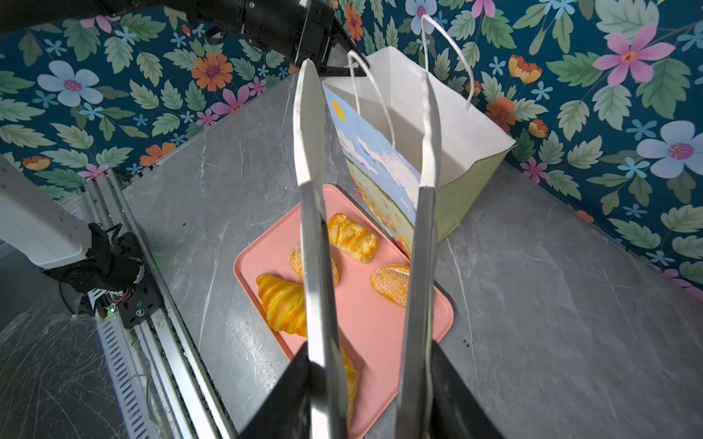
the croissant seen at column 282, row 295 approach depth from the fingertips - 0.269 m
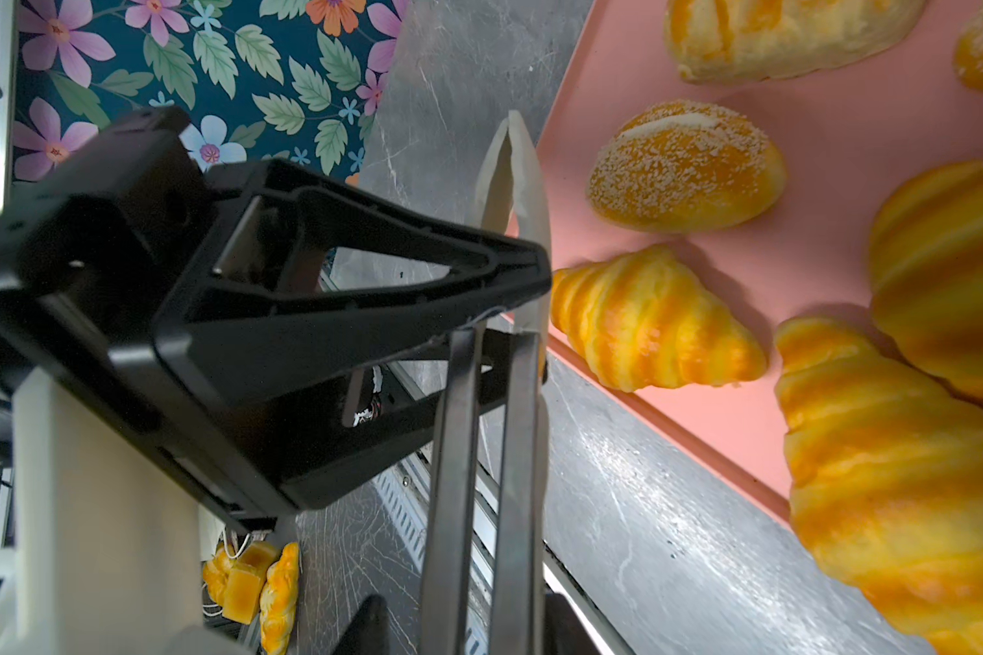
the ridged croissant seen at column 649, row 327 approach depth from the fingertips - 0.163 m
